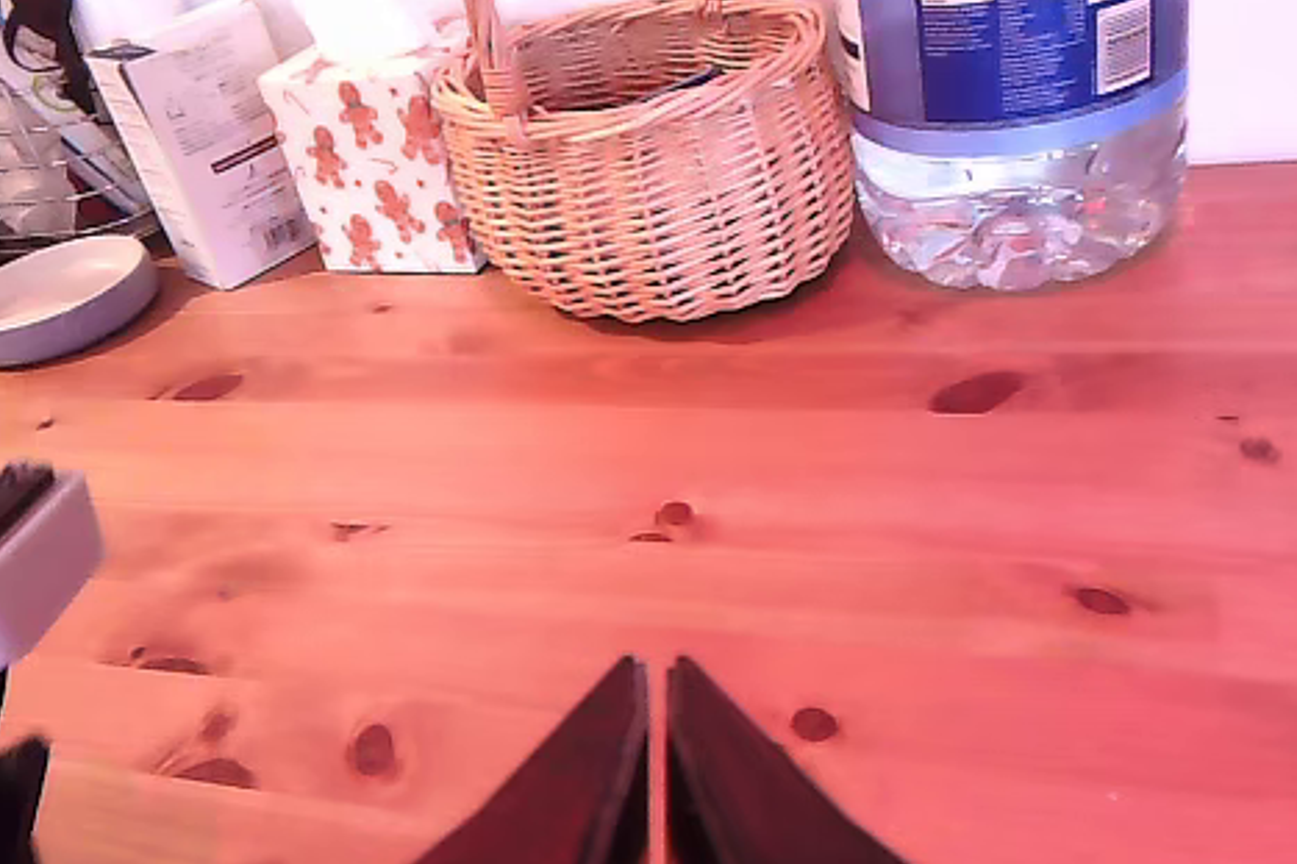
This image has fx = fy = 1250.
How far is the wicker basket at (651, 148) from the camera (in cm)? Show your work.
Physical size ≈ 16.4 cm
Opposite edges: (470, 40), (823, 40)
Apparent size = 823 − 470 = 353 px
Distance from the camera = focal length × physical size ÷ apparent size = 1250 × 16.4 ÷ 353 = 58.1 cm
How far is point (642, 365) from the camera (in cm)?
61.7
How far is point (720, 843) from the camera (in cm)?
9.2
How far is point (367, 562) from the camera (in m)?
0.526
